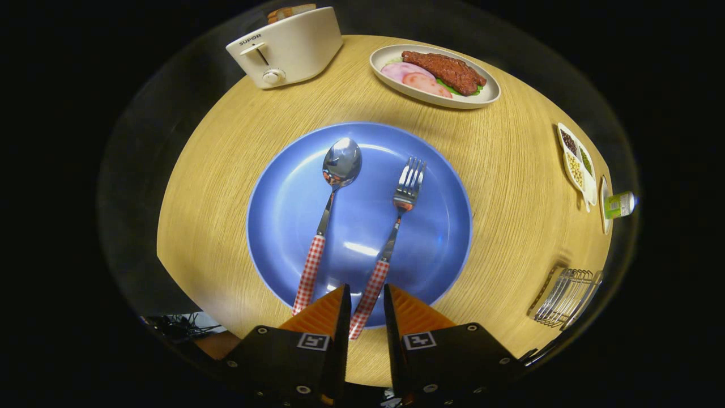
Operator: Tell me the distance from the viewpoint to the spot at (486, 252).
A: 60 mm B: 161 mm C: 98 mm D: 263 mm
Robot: B: 161 mm
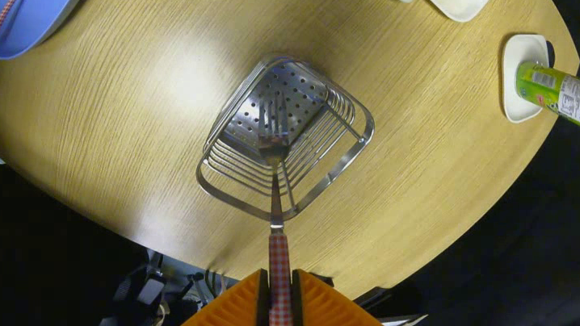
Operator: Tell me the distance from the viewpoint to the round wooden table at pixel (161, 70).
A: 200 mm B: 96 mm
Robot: A: 200 mm
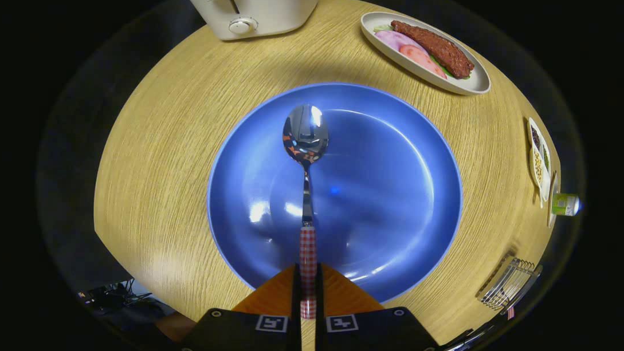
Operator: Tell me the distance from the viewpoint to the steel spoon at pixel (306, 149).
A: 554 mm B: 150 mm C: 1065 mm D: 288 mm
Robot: B: 150 mm
